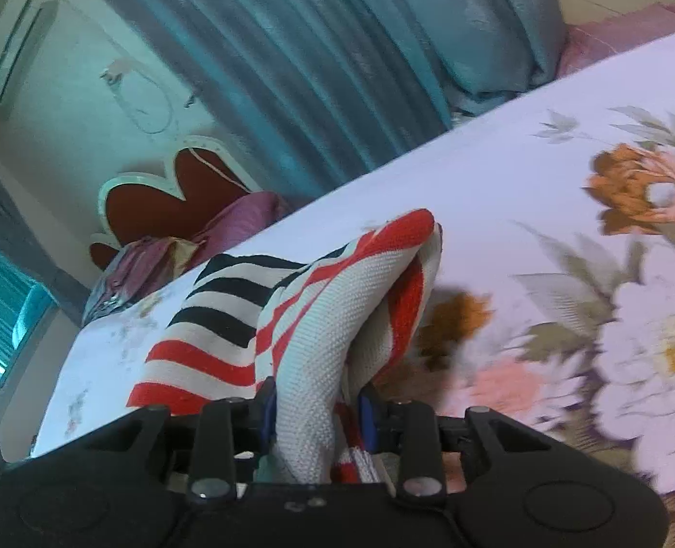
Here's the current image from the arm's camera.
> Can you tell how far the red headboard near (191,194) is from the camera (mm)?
about 1749 millimetres
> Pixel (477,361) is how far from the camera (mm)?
about 214 millimetres
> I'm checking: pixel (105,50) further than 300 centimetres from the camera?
no
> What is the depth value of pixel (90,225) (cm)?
about 200.4 centimetres
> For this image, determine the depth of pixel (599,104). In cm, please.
about 29.7 centimetres
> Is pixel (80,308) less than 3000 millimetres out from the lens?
yes
